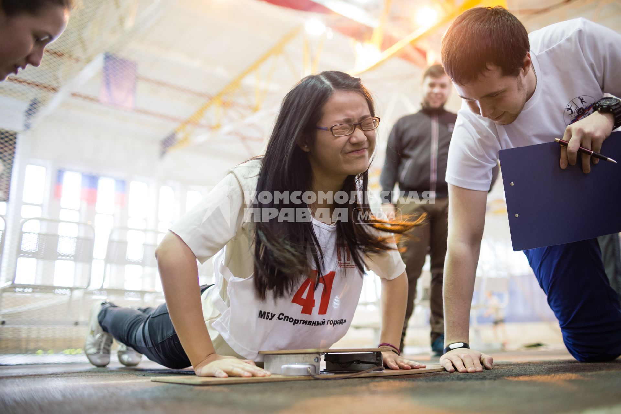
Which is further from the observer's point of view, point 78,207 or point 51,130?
point 78,207

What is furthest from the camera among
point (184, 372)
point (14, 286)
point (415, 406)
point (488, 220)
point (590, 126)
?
point (488, 220)

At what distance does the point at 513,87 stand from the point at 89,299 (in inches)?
141

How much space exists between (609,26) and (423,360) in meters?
5.35

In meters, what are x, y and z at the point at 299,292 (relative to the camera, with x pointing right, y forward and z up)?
(-0.03, 1.06, -0.20)

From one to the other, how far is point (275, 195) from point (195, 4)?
491 centimetres

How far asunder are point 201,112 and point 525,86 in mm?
6885

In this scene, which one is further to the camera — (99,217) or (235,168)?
(99,217)

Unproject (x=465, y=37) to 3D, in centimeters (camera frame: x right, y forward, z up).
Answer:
(35, 103, 39)

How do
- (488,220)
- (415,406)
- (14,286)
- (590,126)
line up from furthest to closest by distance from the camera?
(488,220), (14,286), (590,126), (415,406)

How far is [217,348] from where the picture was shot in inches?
41.9

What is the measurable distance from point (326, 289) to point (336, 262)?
2.9 inches

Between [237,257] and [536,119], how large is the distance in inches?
33.1

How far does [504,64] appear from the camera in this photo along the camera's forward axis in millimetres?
1021

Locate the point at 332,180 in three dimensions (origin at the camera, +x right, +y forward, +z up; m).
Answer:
(0.06, 1.20, 0.07)

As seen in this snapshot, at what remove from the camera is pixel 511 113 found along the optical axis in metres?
1.13

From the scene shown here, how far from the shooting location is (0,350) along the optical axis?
2941 mm

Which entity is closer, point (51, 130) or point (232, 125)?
point (51, 130)

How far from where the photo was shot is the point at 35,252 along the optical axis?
2961 mm

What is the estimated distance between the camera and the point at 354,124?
1.10m

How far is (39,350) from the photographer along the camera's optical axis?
123 inches

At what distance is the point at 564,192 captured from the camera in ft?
3.64

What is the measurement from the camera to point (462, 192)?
122 centimetres
